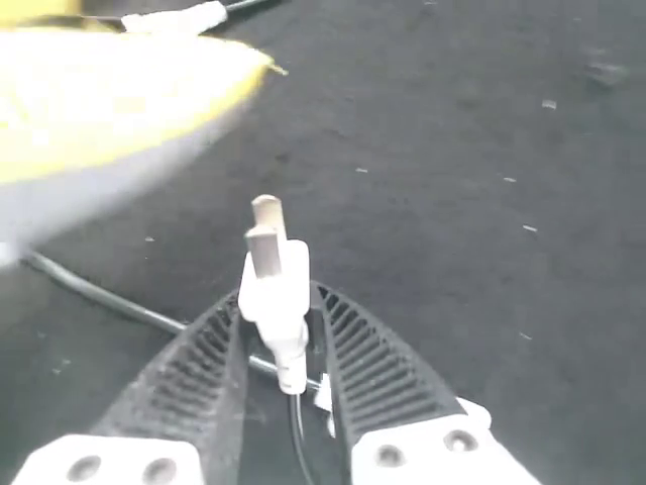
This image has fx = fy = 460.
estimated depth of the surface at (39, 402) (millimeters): 163
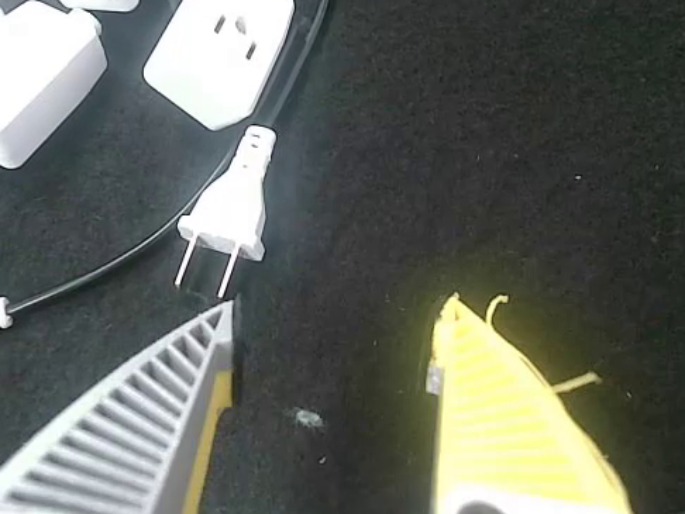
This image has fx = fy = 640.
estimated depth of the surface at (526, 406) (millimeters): 97
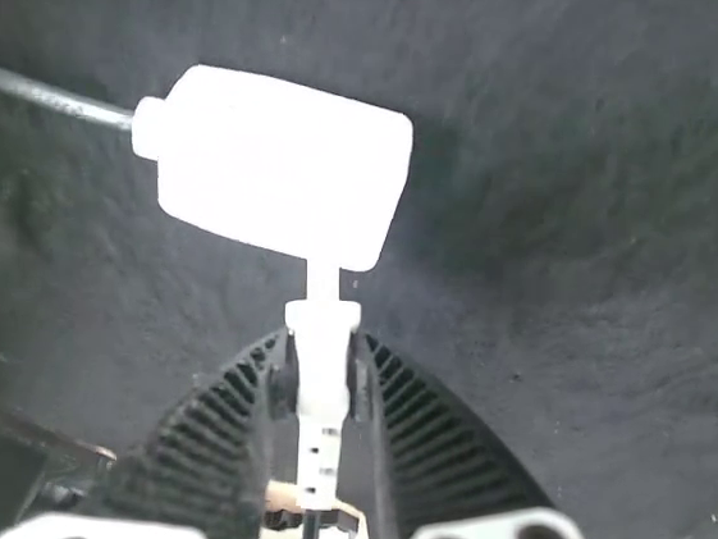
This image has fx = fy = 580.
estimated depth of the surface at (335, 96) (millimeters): 119
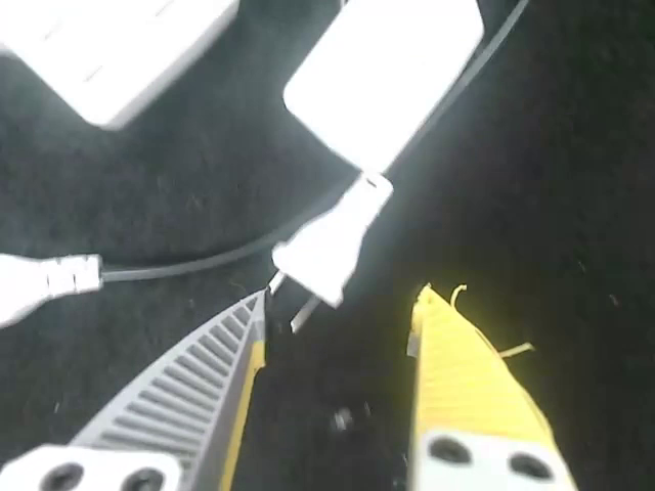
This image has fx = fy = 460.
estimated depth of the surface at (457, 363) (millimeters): 96
